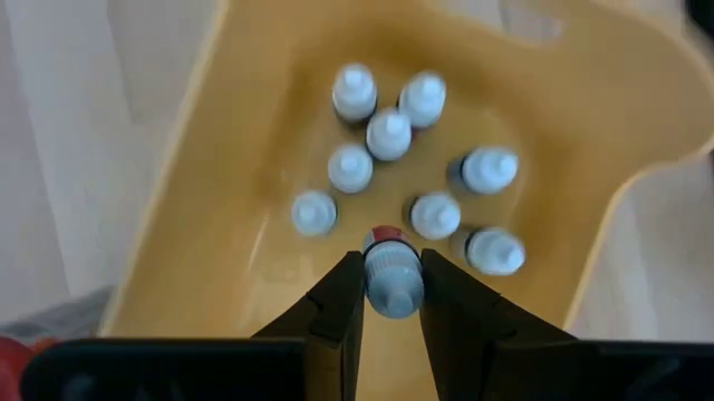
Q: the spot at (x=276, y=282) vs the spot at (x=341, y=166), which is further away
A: spot at (x=276, y=282)
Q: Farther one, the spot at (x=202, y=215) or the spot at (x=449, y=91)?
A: spot at (x=449, y=91)
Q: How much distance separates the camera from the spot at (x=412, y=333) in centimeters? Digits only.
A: 18.2
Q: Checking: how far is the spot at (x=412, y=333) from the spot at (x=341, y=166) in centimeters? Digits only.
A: 9.7
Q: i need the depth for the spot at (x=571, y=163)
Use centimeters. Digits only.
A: 14.9
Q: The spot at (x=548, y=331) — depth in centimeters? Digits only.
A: 6.0
